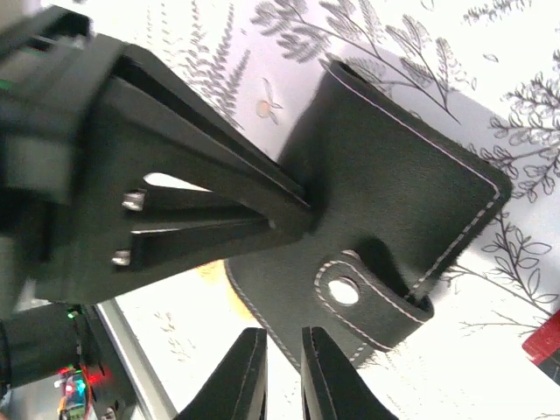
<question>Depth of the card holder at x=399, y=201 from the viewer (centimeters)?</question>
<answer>12.0 centimeters</answer>
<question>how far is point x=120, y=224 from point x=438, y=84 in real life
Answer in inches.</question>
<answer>4.2 inches</answer>
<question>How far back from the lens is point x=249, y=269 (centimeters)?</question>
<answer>16.5 centimeters</answer>
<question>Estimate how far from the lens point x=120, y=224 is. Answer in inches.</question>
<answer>4.1 inches</answer>
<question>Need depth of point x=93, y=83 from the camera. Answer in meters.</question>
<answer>0.089 meters</answer>
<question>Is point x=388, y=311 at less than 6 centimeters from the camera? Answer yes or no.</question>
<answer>No</answer>
